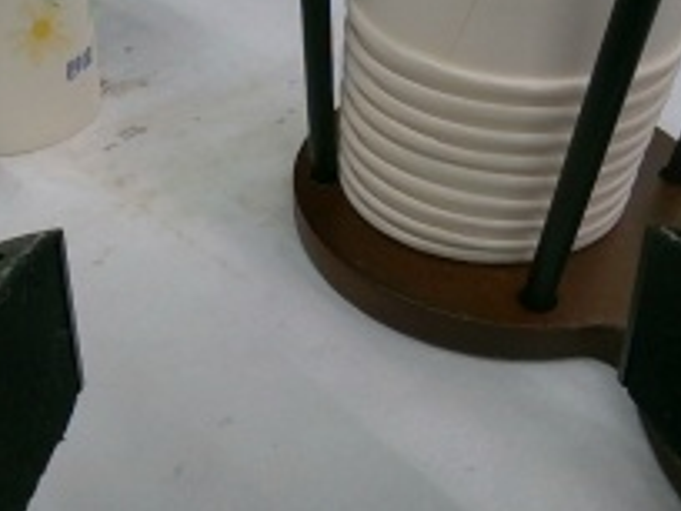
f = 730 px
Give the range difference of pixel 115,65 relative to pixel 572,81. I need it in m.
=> 0.12
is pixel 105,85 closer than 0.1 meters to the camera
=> No.
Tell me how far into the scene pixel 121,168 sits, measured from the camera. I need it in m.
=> 0.21
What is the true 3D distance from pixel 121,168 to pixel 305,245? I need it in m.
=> 0.07
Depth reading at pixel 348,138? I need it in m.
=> 0.17
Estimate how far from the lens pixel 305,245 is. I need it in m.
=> 0.18
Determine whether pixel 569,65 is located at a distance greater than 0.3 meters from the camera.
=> No.
